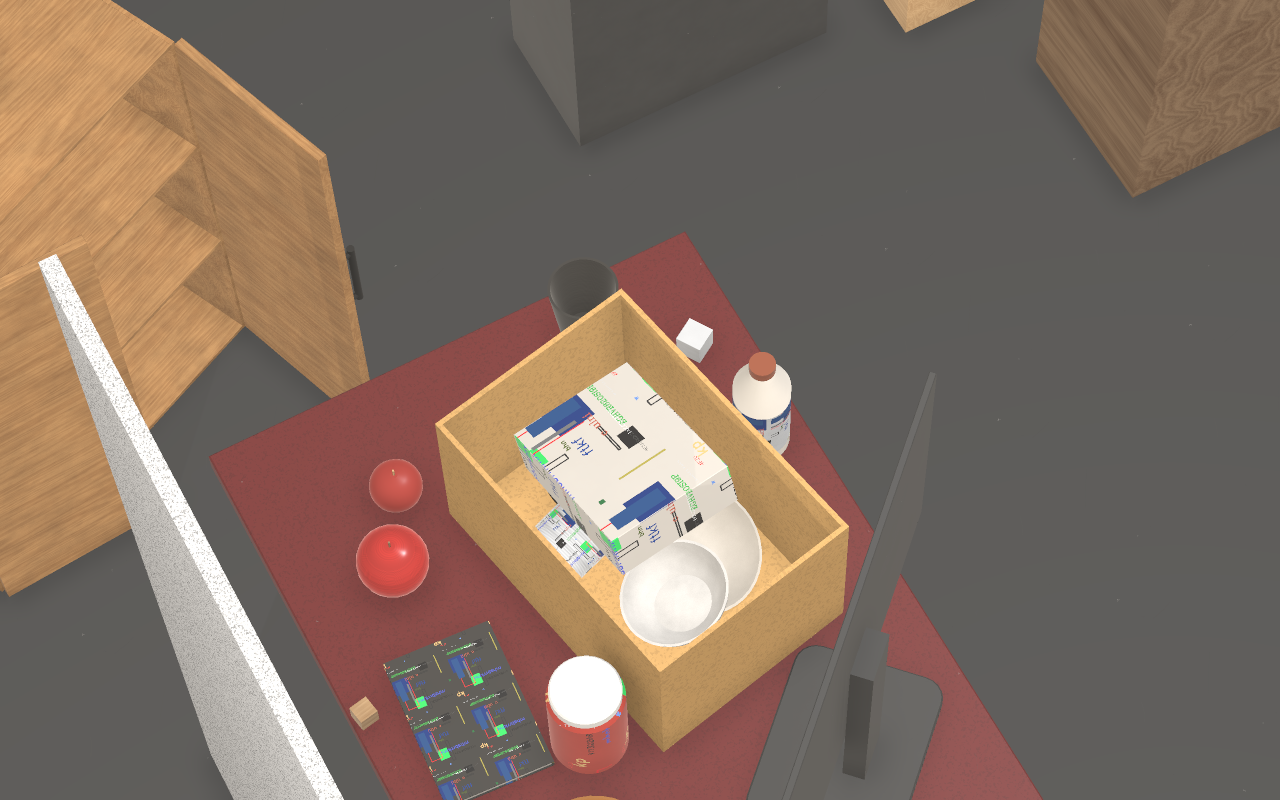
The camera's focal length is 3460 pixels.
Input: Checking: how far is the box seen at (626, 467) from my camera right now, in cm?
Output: 371 cm
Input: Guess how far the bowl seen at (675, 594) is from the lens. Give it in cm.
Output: 377 cm
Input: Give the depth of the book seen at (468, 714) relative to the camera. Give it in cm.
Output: 380 cm
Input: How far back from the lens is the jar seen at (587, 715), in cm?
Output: 365 cm
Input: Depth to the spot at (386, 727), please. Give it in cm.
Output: 380 cm
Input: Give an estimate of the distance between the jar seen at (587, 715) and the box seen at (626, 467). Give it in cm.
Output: 27 cm
